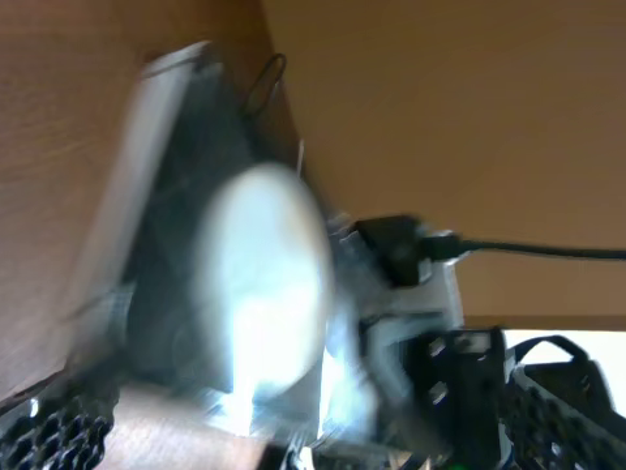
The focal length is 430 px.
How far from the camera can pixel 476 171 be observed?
80.6 cm

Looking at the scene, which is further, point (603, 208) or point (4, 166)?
point (603, 208)

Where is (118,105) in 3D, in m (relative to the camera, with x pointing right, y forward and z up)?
(-0.198, 0.430, 0.132)

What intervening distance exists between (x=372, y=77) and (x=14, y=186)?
0.639 meters

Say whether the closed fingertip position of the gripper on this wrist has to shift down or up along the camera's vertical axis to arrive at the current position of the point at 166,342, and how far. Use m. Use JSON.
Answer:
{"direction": "up", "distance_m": 0.017}

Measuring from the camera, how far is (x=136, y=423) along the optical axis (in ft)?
1.325

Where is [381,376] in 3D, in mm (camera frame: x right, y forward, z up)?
(26, 158, -53)

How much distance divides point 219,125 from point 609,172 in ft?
2.771

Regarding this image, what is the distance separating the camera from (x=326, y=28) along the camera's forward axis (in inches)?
31.07

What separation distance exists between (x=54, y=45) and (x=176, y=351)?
404 millimetres

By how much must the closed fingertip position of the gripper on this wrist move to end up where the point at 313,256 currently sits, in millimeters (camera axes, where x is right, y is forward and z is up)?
(0, 22, 28)

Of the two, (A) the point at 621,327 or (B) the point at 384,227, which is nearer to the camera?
(B) the point at 384,227

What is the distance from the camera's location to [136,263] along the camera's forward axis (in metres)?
0.066

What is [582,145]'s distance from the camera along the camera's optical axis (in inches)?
28.61

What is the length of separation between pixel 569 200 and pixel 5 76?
0.841 meters

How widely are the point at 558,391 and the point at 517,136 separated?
774mm

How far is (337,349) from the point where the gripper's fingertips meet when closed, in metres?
0.033

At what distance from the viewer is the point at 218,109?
0.289 ft

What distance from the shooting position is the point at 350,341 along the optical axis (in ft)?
0.455

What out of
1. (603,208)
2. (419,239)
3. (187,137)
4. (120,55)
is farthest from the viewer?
(603,208)

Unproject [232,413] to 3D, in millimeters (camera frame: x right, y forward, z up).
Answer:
(-15, 80, -34)

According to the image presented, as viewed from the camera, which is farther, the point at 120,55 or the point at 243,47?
the point at 243,47

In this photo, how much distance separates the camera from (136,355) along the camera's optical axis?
0.209 ft

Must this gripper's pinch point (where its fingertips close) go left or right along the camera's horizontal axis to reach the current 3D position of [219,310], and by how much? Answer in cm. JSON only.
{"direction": "left", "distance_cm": 1.8}

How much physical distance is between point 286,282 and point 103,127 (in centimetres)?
38.2

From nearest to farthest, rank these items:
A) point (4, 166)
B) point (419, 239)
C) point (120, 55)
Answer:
1. point (419, 239)
2. point (4, 166)
3. point (120, 55)

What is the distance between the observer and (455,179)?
32.49 inches
